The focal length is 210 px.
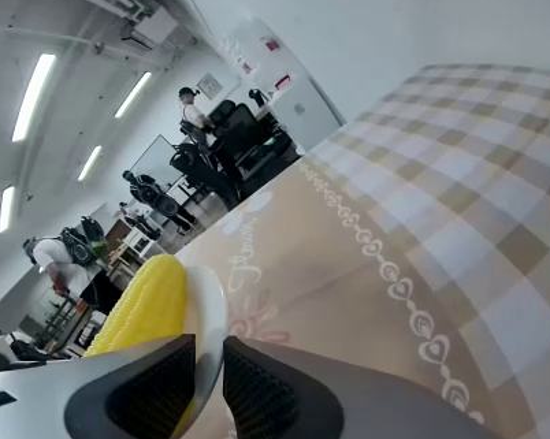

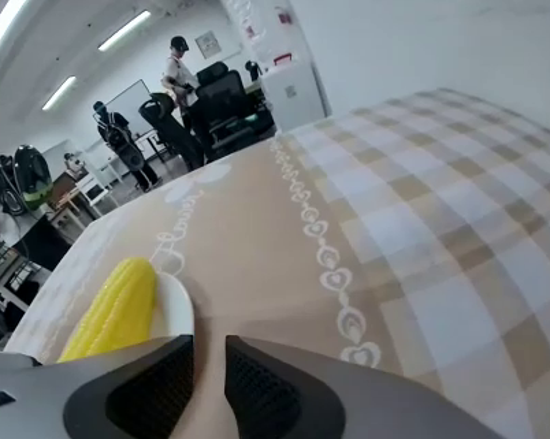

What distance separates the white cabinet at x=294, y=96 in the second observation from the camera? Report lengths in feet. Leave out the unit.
3.7
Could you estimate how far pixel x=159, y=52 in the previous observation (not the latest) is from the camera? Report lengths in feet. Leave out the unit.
10.2
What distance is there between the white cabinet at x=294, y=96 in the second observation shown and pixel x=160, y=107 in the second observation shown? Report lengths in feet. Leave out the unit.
2.6
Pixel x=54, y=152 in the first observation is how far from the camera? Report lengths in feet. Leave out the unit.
8.1
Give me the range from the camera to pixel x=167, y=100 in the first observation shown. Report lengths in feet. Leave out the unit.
13.2
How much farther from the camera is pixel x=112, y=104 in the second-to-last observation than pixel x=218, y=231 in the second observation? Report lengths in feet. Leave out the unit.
10.2
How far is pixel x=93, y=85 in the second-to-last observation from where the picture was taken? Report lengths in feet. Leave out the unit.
8.0
